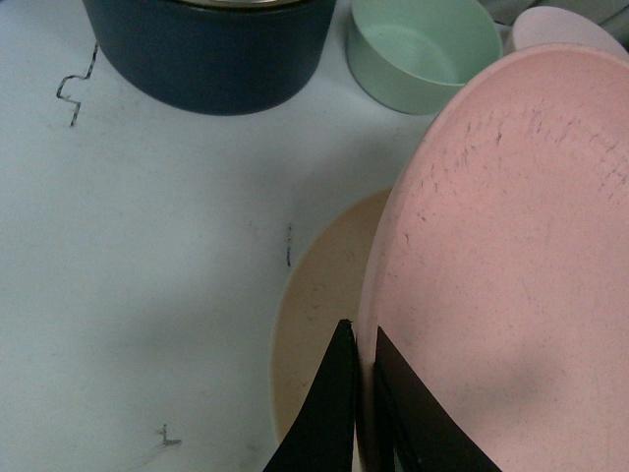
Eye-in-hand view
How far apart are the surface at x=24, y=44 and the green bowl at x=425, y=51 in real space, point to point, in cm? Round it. 29 cm.
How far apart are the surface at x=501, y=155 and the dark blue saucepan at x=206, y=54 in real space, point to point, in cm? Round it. 16 cm.
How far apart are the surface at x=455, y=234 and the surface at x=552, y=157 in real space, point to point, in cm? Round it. 6 cm.
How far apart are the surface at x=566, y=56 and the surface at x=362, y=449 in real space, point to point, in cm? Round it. 14 cm.
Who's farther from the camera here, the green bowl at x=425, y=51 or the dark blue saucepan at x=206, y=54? The green bowl.
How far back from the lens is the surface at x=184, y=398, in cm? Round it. 19 cm.
